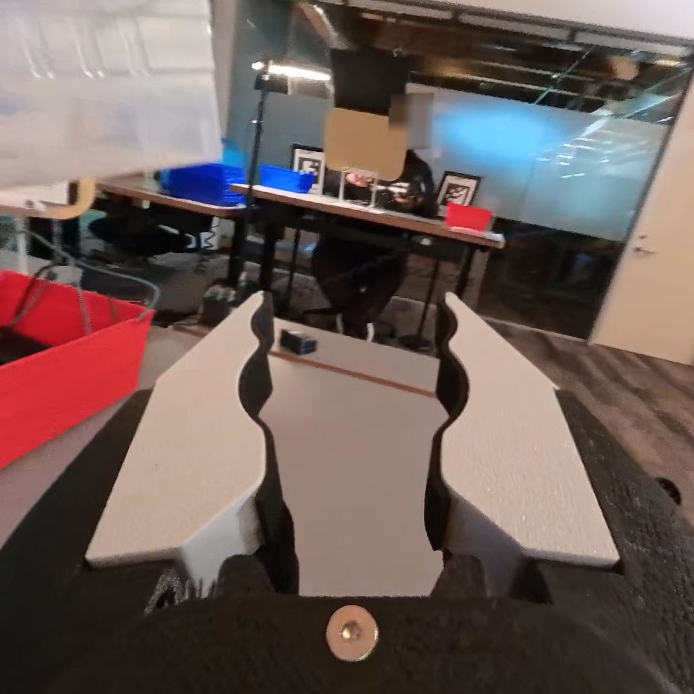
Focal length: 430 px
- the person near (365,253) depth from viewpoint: 208.2 centimeters.
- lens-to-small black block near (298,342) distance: 71.7 centimeters.
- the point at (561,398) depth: 8.9 centimeters.
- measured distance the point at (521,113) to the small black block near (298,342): 371.2 centimeters.
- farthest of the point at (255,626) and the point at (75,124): The point at (75,124).
